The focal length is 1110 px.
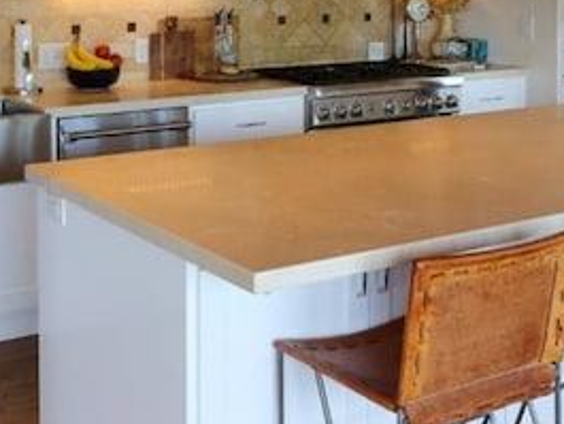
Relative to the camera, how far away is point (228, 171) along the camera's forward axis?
3062 mm

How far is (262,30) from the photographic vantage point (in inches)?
222

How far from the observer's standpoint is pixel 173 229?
95.2 inches

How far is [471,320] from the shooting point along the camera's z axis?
2.26m

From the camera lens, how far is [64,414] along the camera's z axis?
3.22m

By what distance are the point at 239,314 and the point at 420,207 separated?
19.2 inches

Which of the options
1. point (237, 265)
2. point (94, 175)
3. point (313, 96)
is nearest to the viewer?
point (237, 265)

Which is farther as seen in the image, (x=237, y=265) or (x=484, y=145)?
(x=484, y=145)

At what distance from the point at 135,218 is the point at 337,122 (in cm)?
272

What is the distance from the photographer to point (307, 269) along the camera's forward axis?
86.2 inches

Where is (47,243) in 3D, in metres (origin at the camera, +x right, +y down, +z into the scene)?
(-0.66, 0.09, 3.19)

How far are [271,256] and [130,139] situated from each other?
250 cm

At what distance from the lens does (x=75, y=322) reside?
3.07m

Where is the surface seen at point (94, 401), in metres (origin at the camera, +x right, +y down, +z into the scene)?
(-0.49, 0.49, 3.00)

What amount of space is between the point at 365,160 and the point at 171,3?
96.3 inches

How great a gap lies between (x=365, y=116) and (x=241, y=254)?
121 inches

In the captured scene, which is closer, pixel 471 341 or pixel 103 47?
pixel 471 341

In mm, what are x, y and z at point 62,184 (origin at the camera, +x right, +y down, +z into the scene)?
(-565, -74, 2907)

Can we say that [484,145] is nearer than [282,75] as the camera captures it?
Yes

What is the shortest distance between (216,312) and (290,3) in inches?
136

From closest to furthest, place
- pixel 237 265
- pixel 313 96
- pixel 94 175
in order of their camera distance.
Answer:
pixel 237 265 → pixel 94 175 → pixel 313 96

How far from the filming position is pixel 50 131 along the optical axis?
14.6 ft

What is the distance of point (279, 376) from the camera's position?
2579mm
